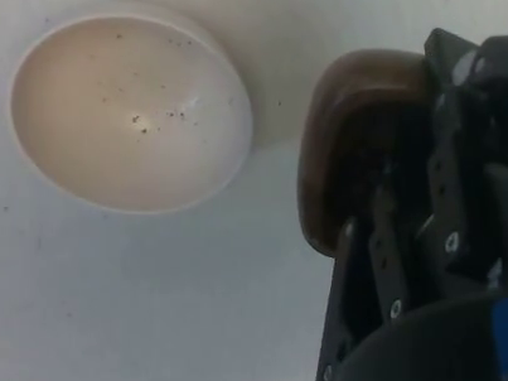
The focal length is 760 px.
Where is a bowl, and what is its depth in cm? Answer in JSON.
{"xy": [131, 106], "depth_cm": 43.8}
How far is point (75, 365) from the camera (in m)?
0.572
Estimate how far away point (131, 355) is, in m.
0.571
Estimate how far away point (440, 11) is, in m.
0.424
